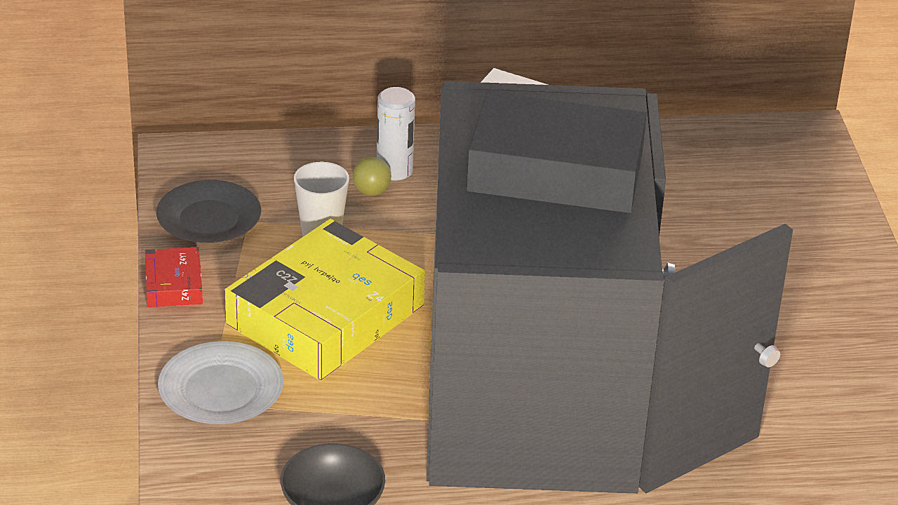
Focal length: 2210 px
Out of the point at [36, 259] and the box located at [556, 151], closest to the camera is the box located at [556, 151].
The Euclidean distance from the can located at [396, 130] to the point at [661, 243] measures 0.41 m.
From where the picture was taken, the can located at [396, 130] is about 3.15 m away.
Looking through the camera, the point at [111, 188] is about 4.48 m away.
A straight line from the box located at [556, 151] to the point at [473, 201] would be 0.11 m long.
